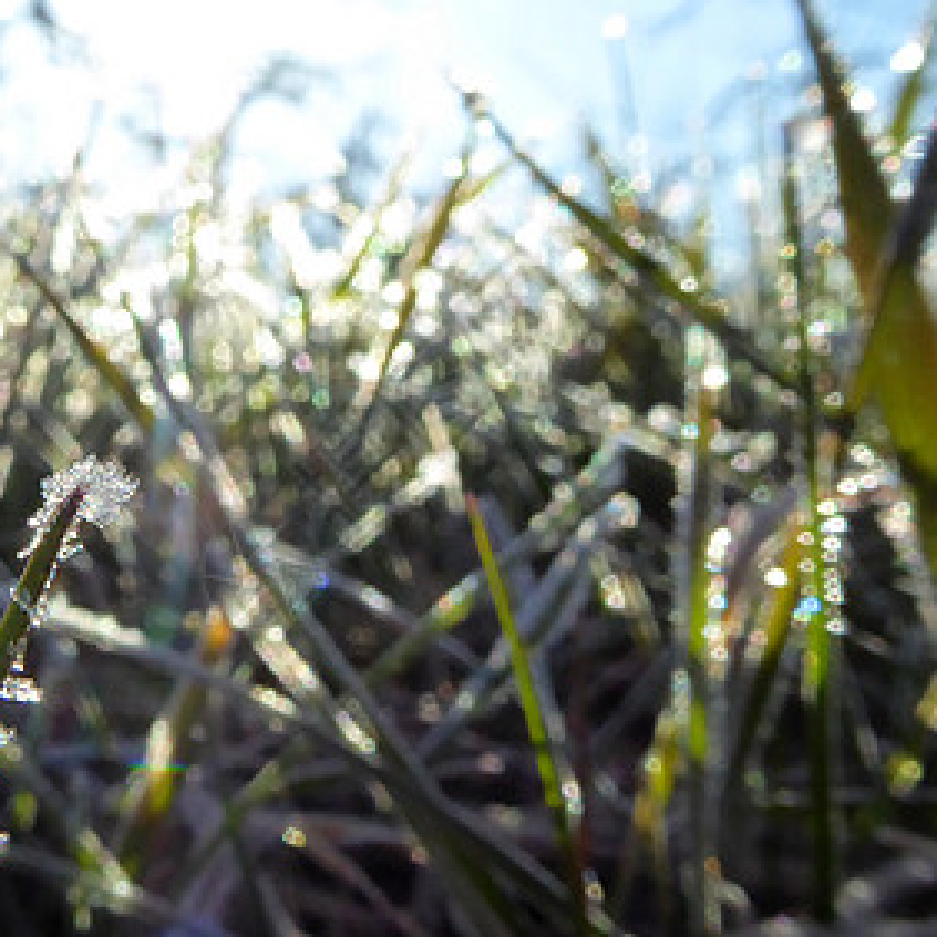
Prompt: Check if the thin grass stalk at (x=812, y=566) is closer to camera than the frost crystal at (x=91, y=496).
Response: no

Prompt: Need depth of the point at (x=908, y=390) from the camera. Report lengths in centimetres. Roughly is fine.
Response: 14 cm

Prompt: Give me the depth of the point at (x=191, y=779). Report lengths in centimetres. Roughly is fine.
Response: 19 cm

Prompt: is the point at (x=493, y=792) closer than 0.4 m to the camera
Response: yes

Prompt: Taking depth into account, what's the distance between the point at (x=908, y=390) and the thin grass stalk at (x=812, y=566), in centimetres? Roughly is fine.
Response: 2 cm

